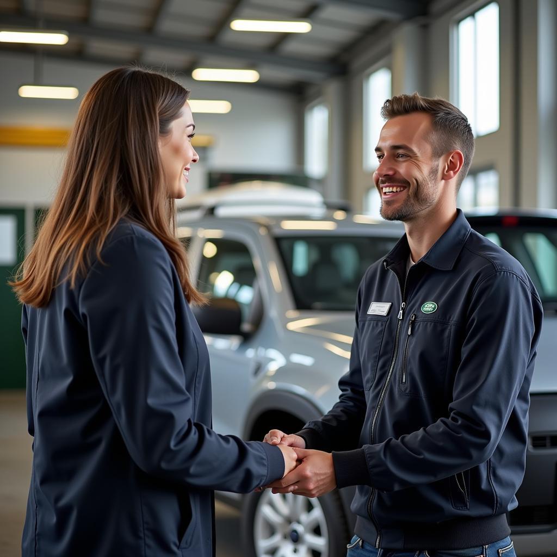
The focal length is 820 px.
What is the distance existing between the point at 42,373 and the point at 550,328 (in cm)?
225

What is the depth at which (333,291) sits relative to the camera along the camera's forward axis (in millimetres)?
4051

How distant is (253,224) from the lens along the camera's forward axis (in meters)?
4.23

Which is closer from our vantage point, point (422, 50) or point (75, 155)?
point (75, 155)

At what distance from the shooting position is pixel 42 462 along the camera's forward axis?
63.3 inches

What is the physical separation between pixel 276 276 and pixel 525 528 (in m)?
1.65

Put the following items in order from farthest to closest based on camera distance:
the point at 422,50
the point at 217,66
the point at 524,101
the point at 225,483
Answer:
the point at 217,66, the point at 422,50, the point at 524,101, the point at 225,483

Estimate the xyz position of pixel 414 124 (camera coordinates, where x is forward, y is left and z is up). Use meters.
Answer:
(2.00, -0.33, 0.37)

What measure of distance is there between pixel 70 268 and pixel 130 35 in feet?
46.3

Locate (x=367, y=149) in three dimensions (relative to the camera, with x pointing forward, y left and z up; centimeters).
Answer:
(1505, -163, 236)

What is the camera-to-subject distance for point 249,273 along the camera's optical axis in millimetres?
4152

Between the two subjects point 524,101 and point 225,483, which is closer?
point 225,483

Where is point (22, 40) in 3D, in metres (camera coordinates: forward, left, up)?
(10.70, 3.32, 3.09)

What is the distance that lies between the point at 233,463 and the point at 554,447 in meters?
1.60

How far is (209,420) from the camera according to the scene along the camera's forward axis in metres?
1.73

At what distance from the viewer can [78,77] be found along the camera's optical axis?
16609 mm

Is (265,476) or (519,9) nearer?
(265,476)

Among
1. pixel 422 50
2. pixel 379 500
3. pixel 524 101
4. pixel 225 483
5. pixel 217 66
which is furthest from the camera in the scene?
pixel 217 66

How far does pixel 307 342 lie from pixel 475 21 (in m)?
8.96

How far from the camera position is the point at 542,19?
941 cm

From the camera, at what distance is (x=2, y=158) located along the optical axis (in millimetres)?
15703

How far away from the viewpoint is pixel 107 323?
1485 mm

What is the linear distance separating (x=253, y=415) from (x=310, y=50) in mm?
12775
